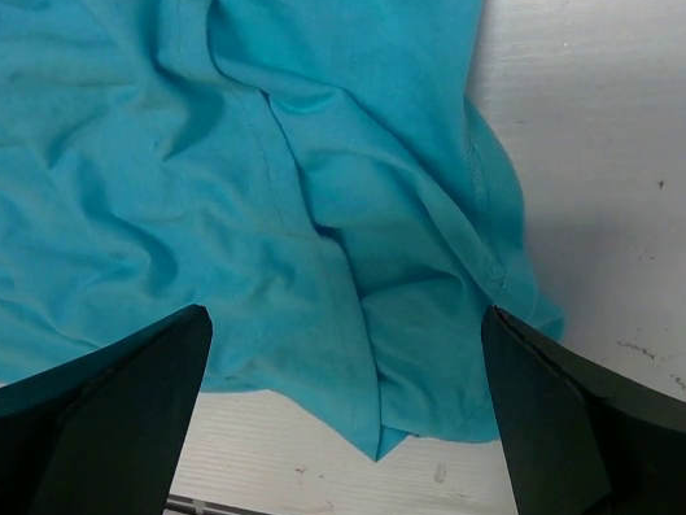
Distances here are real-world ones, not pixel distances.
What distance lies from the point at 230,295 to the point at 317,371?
54 millimetres

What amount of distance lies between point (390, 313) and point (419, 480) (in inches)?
4.03

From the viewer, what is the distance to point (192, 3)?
0.602 ft

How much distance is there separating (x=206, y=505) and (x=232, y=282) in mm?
177

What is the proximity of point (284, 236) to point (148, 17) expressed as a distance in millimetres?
96

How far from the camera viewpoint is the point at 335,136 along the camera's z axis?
0.615 ft

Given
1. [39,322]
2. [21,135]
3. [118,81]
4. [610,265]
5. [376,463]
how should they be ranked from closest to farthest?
[610,265] < [118,81] < [21,135] < [376,463] < [39,322]

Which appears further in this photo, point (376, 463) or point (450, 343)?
point (376, 463)

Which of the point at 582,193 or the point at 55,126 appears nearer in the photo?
the point at 582,193

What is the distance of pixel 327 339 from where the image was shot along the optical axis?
0.757 feet

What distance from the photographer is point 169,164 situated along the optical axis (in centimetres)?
21.6

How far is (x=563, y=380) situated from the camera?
0.089m

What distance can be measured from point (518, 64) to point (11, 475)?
0.542ft

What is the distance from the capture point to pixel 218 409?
0.282 m

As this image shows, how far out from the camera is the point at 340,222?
0.666 ft

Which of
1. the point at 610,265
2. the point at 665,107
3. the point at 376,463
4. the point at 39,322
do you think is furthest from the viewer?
the point at 39,322

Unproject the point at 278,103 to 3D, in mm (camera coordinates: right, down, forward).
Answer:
(-24, -57, 190)

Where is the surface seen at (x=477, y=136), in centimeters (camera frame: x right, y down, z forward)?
(4.7, -4.2, 17.5)

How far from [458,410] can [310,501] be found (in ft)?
0.398

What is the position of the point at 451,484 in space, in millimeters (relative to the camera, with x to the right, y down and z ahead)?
(55, 115, 253)

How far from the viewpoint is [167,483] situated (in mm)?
121

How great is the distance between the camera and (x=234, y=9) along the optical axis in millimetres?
181
